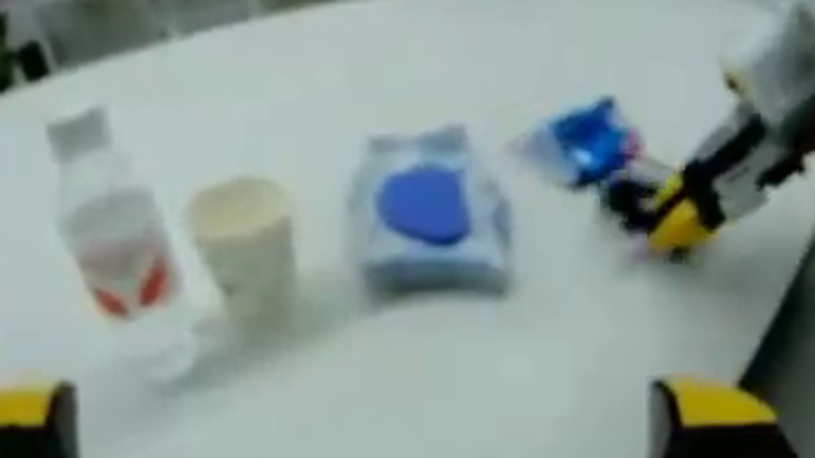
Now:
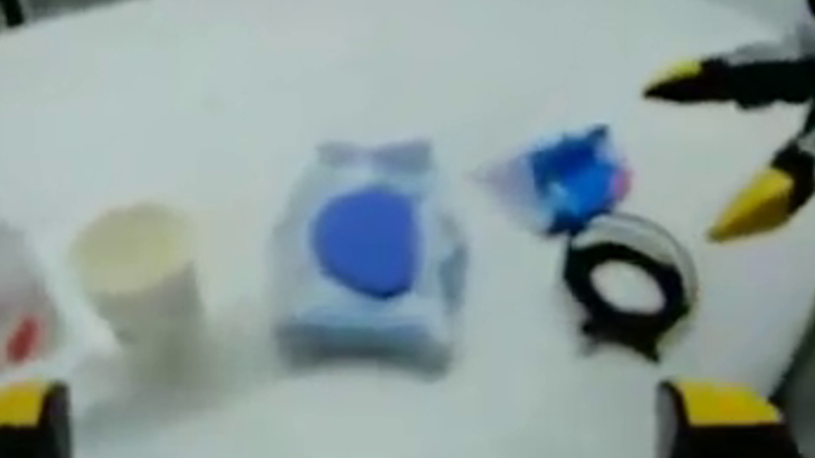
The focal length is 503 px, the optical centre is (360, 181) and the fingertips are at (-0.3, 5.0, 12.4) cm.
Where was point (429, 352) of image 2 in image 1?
[491, 279]
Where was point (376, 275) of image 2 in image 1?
[437, 227]
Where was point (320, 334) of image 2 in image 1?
[398, 272]
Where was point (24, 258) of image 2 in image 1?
[153, 217]
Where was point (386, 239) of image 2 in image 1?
[441, 201]
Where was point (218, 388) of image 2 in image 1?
[313, 328]
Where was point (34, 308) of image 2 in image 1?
[162, 257]
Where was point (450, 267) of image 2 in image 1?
[498, 216]
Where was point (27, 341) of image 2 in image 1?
[155, 287]
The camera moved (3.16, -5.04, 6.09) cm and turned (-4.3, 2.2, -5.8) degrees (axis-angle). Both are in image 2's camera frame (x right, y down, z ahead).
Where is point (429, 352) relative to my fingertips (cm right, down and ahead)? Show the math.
Same point in image 1: (491, 279)
Lens distortion: small
With the camera's turn undone = (491, 279) rotated by (4.3, -2.2, 5.8) degrees = (461, 251)
Shift in y = 251 - 352 = -101 px
Pixels from centre = 251 - 181 = 70 px
Depth = (focal length * move down - pixels from centre * move ahead) / shift = (503 * (-5.04) - 70 * 6.09) / (-101) = (-2535.12 - 426.3) / (-101) = -2961.42 / (-101) = 29.3 cm
Right of the camera: about 4.2 cm
Down from the camera: about 10.5 cm
Offset = (right, down, depth) - fingertips = (4.2, 10.5, 29.3) - (-0.3, 5.0, 12.4) = (4.5, 5.5, 16.9) cm
Between the fingers? no
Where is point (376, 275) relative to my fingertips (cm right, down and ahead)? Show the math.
Same point in image 1: (437, 227)
Lens distortion: small
With the camera's turn undone = (437, 227) rotated by (4.3, -2.2, 5.8) degrees = (414, 196)
Shift in y = 196 - 275 = -79 px
Pixels from centre = 196 - 181 = 15 px
Depth = (focal length * move down - pixels from centre * move ahead) / shift = (503 * (-5.04) - 15 * 6.09) / (-79) = (-2535.12 - 91.35) / (-79) = -2626.47 / (-79) = 33.2 cm
Right of the camera = (x - centre x) * depth / focal length = (376 - 360) * 33.2 / 503 = 1.1 cm
Down from the camera = (y - centre y) * depth / focal length = (275 - 181) * 33.2 / 503 = 6.2 cm
Offset = (right, down, depth) - fingertips = (1.1, 6.2, 33.2) - (-0.3, 5.0, 12.4) = (1.4, 1.2, 20.8) cm
Between the fingers? no
